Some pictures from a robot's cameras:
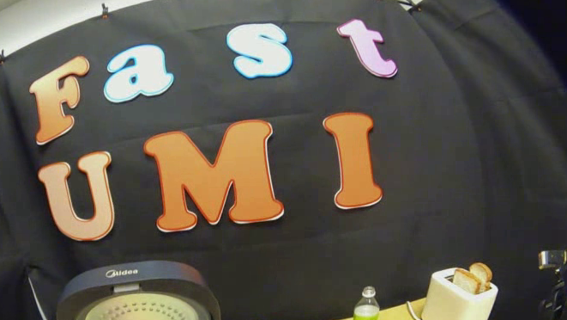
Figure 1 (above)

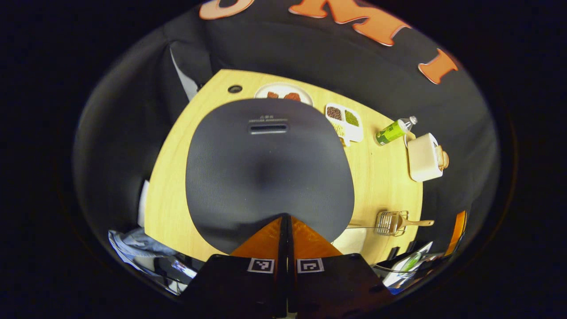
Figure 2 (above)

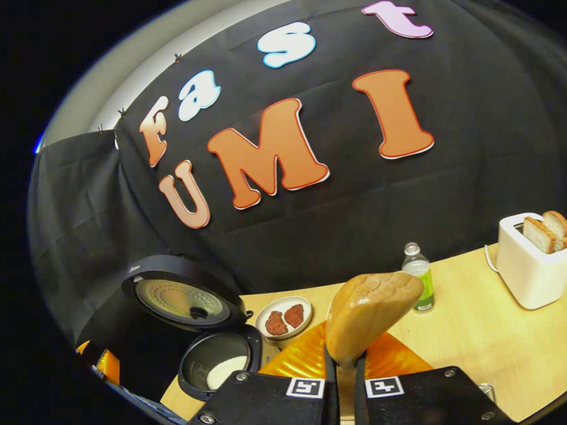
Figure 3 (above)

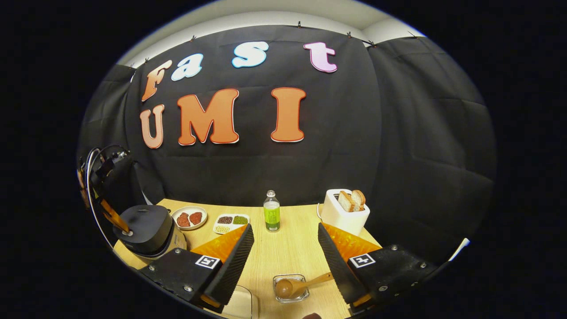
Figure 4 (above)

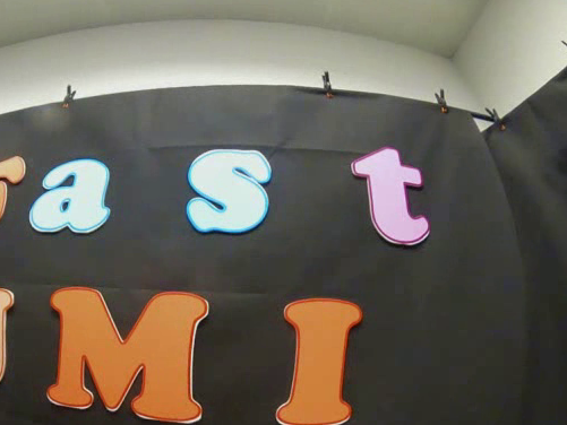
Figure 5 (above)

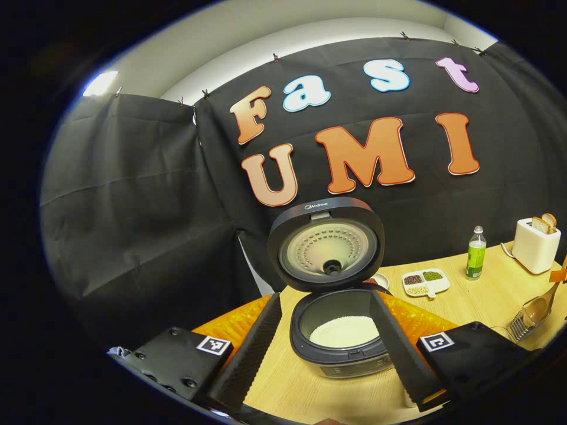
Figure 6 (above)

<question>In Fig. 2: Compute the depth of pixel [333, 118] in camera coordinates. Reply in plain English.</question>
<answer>It's about 0.463 m away.</answer>
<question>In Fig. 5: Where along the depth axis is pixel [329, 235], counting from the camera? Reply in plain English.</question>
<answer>Its depth is about 0.822 m.</answer>
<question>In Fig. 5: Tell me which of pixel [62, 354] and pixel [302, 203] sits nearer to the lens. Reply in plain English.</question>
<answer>Pixel [62, 354] is nearer the lens.</answer>
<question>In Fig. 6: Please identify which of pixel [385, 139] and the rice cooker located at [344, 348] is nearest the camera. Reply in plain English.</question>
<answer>Going with the rice cooker located at [344, 348].</answer>
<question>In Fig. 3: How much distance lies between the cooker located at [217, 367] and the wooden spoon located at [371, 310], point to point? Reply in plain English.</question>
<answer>They're about 0.532 m apart.</answer>
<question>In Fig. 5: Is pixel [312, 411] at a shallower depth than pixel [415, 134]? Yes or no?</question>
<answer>Yes.</answer>
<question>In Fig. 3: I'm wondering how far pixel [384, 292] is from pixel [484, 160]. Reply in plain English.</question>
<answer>I get 0.664 m.</answer>
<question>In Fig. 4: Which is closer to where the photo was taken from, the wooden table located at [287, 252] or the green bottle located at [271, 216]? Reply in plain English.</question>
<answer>The wooden table is nearer the lens.</answer>
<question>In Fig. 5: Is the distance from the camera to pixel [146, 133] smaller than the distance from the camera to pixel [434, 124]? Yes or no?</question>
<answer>Yes.</answer>
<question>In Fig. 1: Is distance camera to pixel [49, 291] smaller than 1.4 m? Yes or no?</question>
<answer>Yes.</answer>
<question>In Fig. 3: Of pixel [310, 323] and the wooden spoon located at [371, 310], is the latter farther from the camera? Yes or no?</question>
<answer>No.</answer>
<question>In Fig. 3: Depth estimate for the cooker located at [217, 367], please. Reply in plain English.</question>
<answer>About 0.378 m.</answer>
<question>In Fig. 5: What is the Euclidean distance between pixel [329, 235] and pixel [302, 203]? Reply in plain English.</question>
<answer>Roughly 0.106 m.</answer>
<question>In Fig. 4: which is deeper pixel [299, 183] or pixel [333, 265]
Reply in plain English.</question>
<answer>That would be pixel [299, 183].</answer>
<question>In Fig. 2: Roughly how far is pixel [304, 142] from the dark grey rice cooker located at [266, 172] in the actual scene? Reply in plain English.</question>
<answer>0.070 m or so.</answer>
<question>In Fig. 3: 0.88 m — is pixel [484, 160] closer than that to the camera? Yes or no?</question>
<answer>Yes.</answer>
